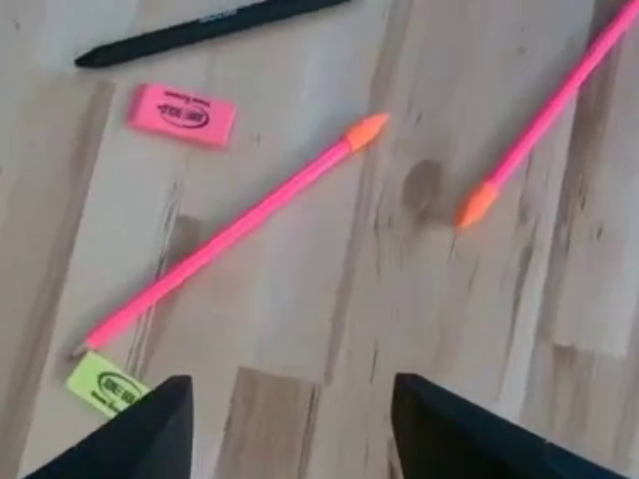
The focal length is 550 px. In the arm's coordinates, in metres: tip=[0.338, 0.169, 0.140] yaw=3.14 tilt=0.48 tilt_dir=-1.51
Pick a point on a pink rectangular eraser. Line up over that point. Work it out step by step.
Pink rectangular eraser: at (183, 111)
Where the gripper would land: (280, 382)
Error right in the picture ~ -0.045 m
Error up in the picture ~ 0.126 m
Picture right, in the arm's axes = (cos(yaw), sin(yaw)) = (cos(3.14), sin(3.14)) = (-1.000, 0.002)
Picture up, in the arm's axes = (-sin(yaw), cos(yaw)) = (-0.002, -1.000)
Move = error right * picture right + error up * picture up = -0.045 * (-1.000, 0.002) + 0.126 * (-0.002, -1.000) = (0.045, -0.126) m
New position = tip + move = (0.338, 0.169) + (0.045, -0.126) = (0.383, 0.043) m
Distance to move = sqrt(0.045**2 + (-0.126)**2) = 0.134 m
Lined up to begin with (within 0.02 m)? 0.134 >= 0.02, so no
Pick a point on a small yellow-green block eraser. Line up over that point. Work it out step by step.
Small yellow-green block eraser: at (104, 386)
Where the gripper would land: (280, 382)
Error right in the picture ~ -0.079 m
Error up in the picture ~ -0.002 m
Picture right, in the arm's axes = (cos(yaw), sin(yaw)) = (cos(3.14), sin(3.14)) = (-1.000, 0.002)
Picture up, in the arm's axes = (-sin(yaw), cos(yaw)) = (-0.002, -1.000)
Move = error right * picture right + error up * picture up = -0.079 * (-1.000, 0.002) + (-0.002) * (-0.002, -1.000) = (0.079, 0.002) m
New position = tip + move = (0.338, 0.169) + (0.079, 0.002) = (0.417, 0.171) m
Distance to move = sqrt(0.079**2 + 0.002**2) = 0.079 m
Lined up to begin with (within 0.02 m)? 0.079 >= 0.02, so no
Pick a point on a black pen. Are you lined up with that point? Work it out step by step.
Black pen: at (210, 26)
Where the gripper would land: (280, 382)
Error right in the picture ~ -0.033 m
Error up in the picture ~ 0.169 m
Picture right, in the arm's axes = (cos(yaw), sin(yaw)) = (cos(3.14), sin(3.14)) = (-1.000, 0.002)
Picture up, in the arm's axes = (-sin(yaw), cos(yaw)) = (-0.002, -1.000)
Move = error right * picture right + error up * picture up = -0.033 * (-1.000, 0.002) + 0.169 * (-0.002, -1.000) = (0.033, -0.169) m
New position = tip + move = (0.338, 0.169) + (0.033, -0.169) = (0.371, 0.000) m
Distance to move = sqrt(0.033**2 + (-0.169)**2) = 0.172 m
Lined up (within 0.02 m)? 0.172 >= 0.02, so no
